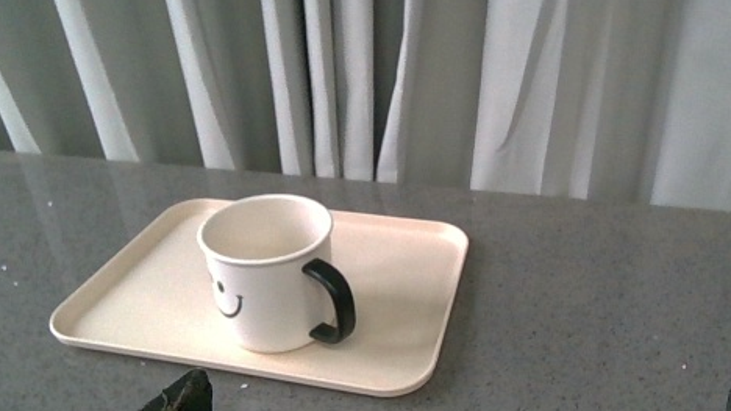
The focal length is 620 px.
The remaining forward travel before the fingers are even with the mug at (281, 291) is 10.7 inches.
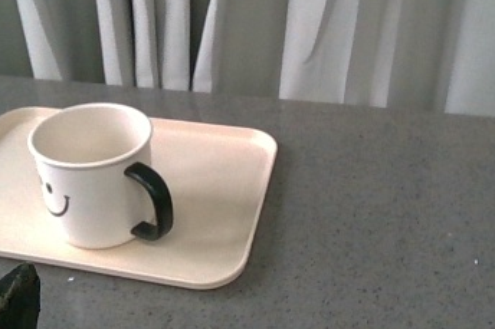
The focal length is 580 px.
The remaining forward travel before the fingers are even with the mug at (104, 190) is 10.7 inches.
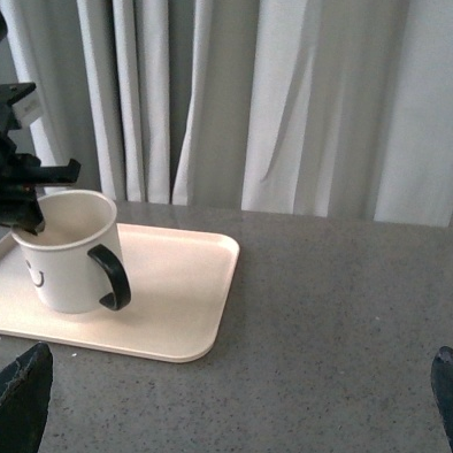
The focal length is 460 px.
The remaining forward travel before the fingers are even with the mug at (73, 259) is 10.9 inches.
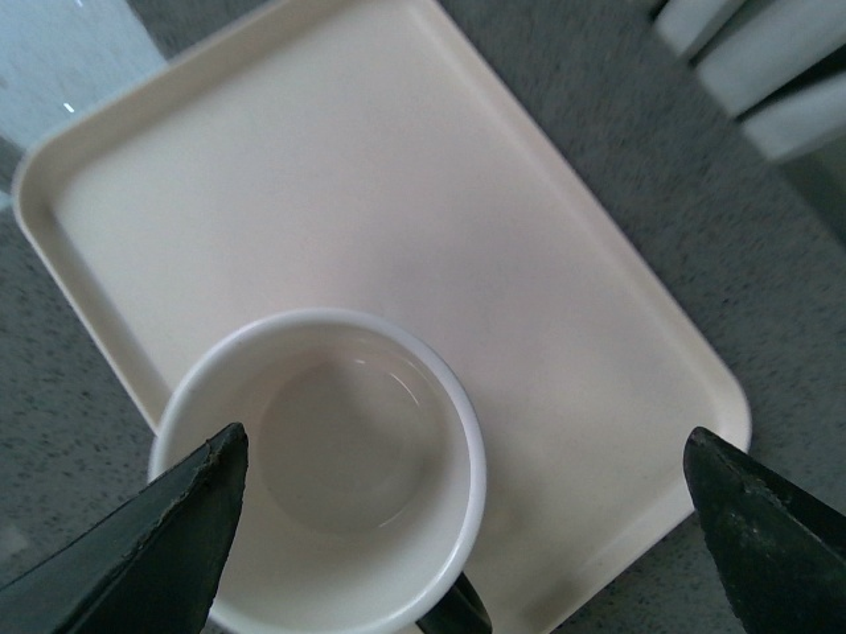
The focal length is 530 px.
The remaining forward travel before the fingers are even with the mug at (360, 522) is 3.1 inches.
